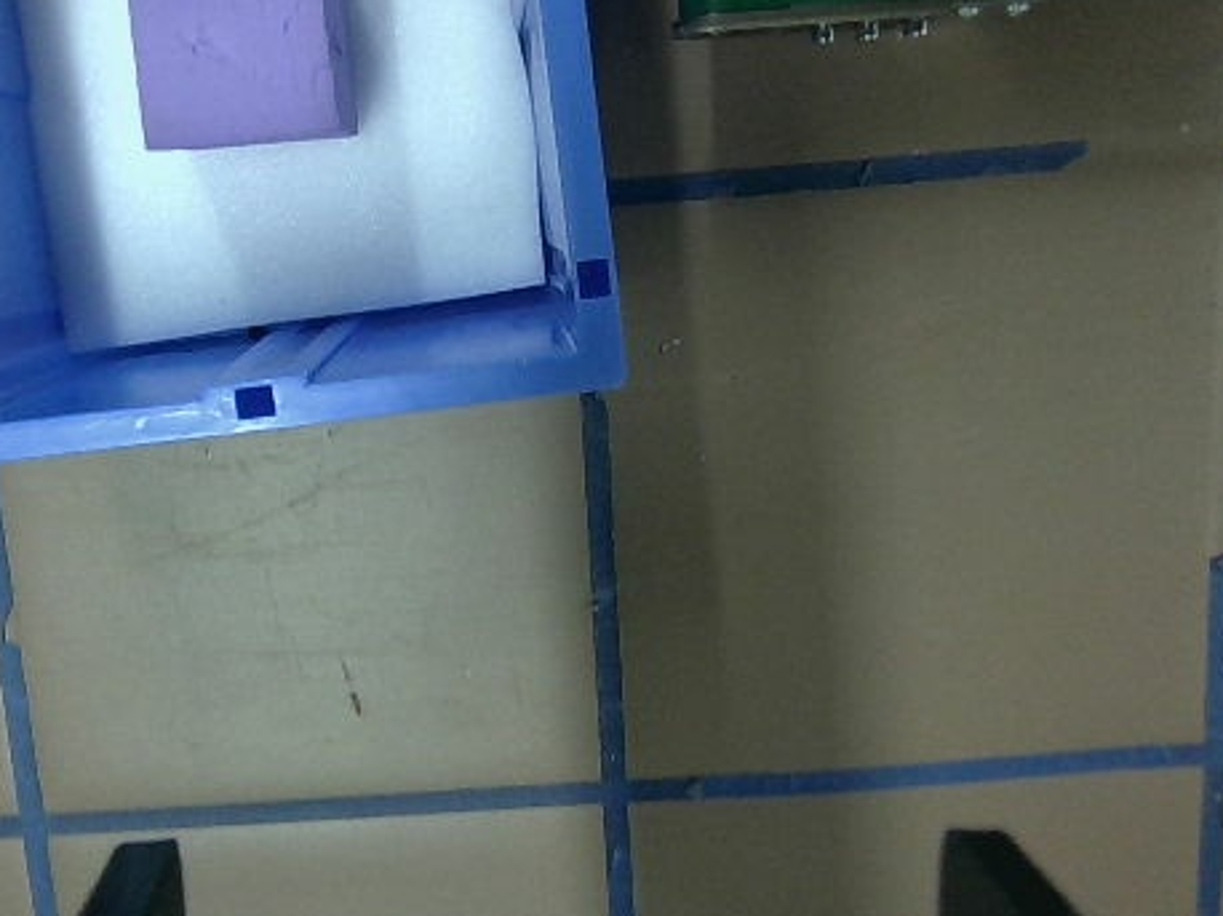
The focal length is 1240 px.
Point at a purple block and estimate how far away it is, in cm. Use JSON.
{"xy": [238, 36], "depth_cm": 37.5}
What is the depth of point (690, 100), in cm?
45.7
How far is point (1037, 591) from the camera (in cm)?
49.0
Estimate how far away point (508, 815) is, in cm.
51.8
